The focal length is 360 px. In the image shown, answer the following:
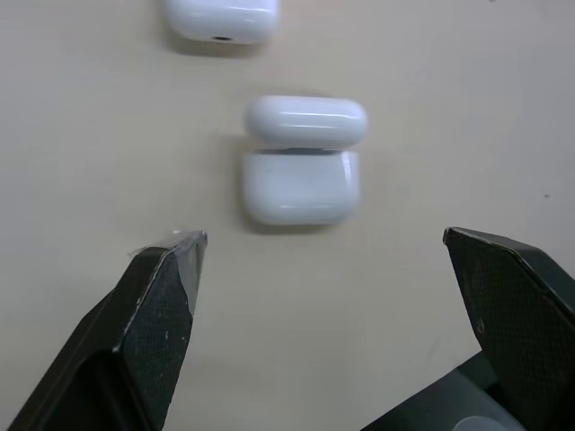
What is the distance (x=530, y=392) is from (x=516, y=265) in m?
0.024

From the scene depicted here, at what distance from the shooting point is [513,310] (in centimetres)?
7.0

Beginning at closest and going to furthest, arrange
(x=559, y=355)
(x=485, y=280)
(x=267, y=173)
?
(x=559, y=355)
(x=485, y=280)
(x=267, y=173)

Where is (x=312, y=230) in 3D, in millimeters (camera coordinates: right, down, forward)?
(11, 5, 160)

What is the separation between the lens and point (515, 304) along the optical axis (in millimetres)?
70

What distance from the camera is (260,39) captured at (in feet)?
0.516

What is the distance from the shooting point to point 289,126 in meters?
0.140

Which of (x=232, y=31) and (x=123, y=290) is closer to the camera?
(x=123, y=290)

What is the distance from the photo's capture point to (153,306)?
0.066 meters

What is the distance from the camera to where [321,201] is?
150 millimetres

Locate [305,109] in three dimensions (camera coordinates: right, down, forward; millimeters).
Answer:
(7, -43, 139)

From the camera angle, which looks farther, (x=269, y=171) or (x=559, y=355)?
(x=269, y=171)

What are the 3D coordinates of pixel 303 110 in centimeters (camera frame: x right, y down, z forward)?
(0.6, -4.3, 13.8)

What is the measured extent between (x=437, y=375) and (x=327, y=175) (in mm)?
99

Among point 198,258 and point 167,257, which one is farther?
point 198,258

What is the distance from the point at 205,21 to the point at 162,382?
0.456 feet

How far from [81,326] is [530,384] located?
8.3 cm

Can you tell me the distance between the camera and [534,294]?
65 mm

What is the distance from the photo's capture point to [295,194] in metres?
0.146

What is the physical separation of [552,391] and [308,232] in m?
0.108

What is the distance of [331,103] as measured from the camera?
0.464 ft

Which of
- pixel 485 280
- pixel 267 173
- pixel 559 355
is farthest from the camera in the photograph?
pixel 267 173
